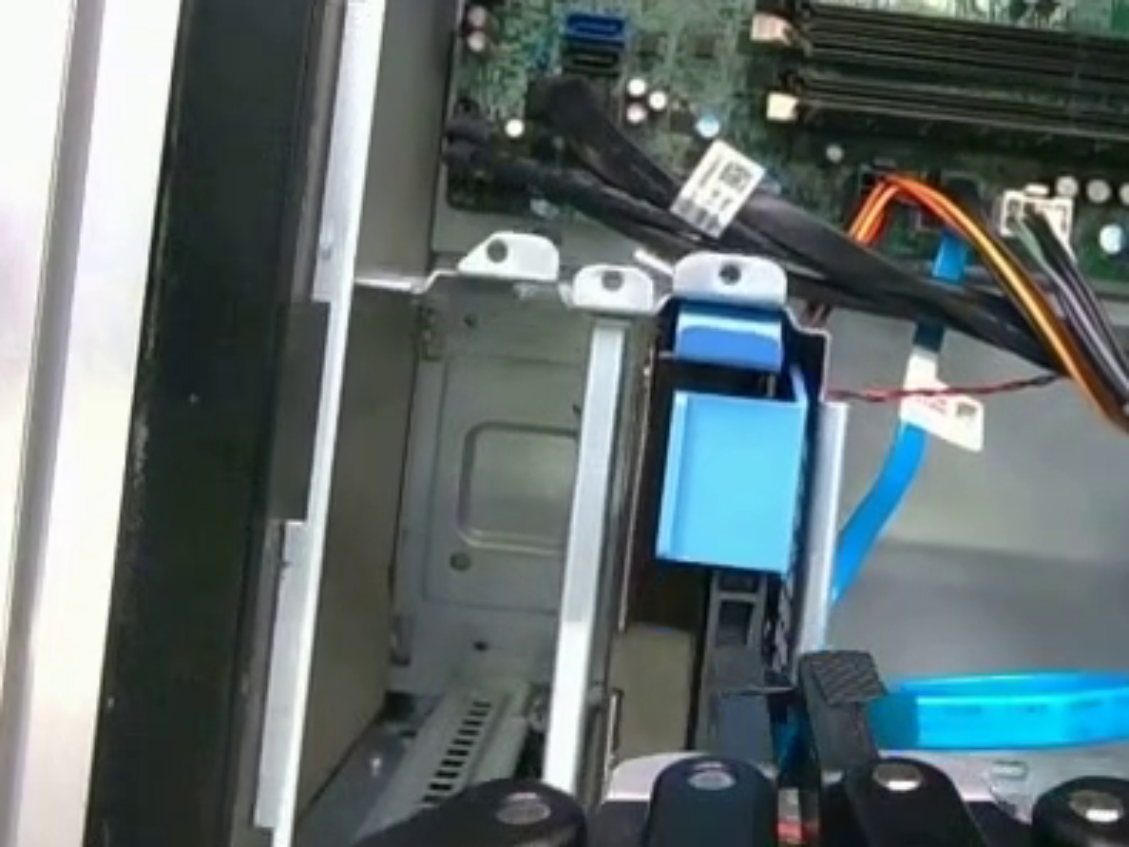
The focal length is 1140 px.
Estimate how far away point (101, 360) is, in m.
0.327
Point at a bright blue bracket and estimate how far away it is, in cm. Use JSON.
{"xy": [1039, 711], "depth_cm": 19.0}
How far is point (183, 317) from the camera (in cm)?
15.6
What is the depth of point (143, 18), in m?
0.329
